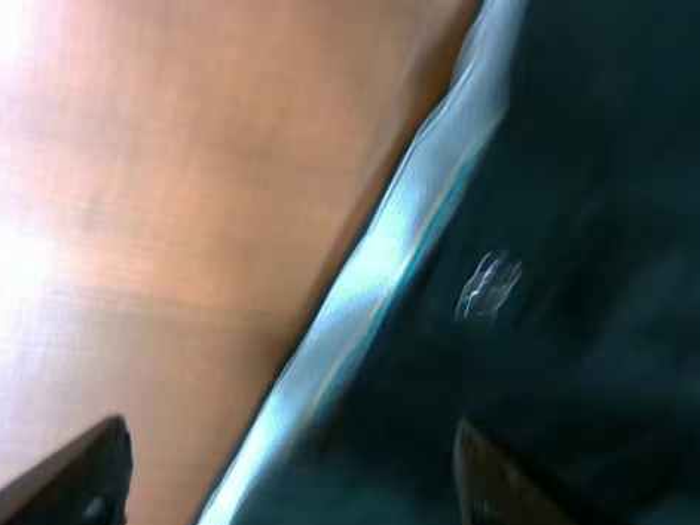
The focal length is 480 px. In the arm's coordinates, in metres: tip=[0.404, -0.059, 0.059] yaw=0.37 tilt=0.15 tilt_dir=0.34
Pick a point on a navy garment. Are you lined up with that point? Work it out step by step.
Navy garment: pixel (611, 379)
Going straight down, the gripper lands at: (261, 275)
Offset right in the image ~ 0.147 m
Offset up in the image ~ -0.058 m
Image right, in the arm's axes = (cos(yaw), sin(yaw)) = (cos(0.37), sin(0.37)) = (0.932, 0.362)
Image up, in the arm's axes = (-sin(yaw), cos(yaw)) = (-0.362, 0.932)
Move = offset right * image right + offset up * image up = 0.147 * (0.932, 0.362) + (-0.058) * (-0.362, 0.932) = (0.158, -0.001) m
New position = tip + move = (0.404, -0.059) + (0.158, -0.001) = (0.562, -0.060) m
Length of the move = sqrt(0.158**2 + (-0.001)**2) = 0.158 m
Lined up (within 0.02 m)? 0.158 >= 0.02, so no
